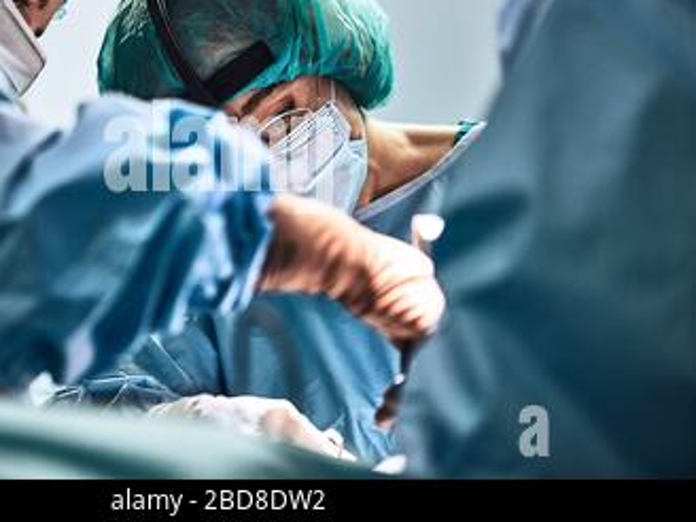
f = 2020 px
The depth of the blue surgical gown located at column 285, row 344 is 1.76 metres.
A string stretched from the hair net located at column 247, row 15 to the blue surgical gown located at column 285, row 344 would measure 0.29 metres.
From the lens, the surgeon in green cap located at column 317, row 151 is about 1.77 metres away.
